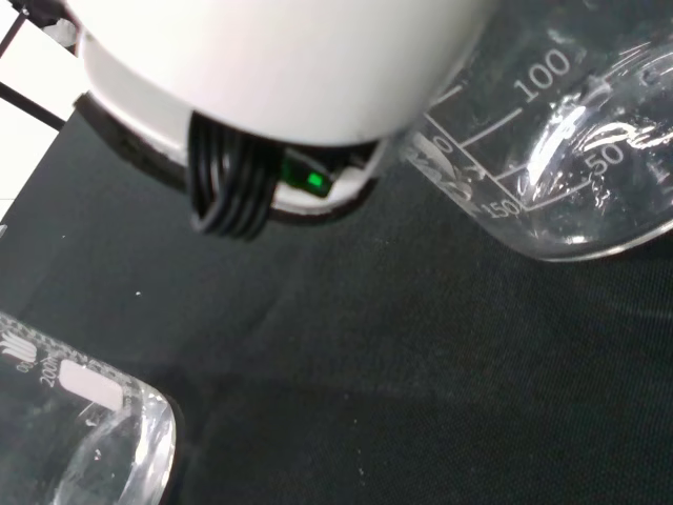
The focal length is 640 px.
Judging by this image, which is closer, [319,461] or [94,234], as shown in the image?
[319,461]

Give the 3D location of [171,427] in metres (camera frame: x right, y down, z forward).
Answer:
(-0.051, 0.054, 0.198)

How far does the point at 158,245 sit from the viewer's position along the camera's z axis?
0.970 ft

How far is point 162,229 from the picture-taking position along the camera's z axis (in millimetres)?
303

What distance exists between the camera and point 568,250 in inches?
4.96

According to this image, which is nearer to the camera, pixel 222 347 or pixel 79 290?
pixel 222 347

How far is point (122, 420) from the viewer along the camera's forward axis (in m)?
0.185

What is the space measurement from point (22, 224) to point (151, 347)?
1.021 feet

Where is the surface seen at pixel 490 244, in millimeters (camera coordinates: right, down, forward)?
(37, -2, 157)

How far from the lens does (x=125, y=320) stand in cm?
27.5

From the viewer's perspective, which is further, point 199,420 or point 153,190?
point 153,190

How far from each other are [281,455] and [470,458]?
0.056 m

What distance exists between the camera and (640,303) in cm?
12.2

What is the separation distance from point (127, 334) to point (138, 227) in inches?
3.09

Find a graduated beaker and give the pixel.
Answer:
(557, 158)

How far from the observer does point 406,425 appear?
0.471ft

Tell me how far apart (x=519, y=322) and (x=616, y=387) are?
0.086ft

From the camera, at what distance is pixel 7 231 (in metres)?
0.518
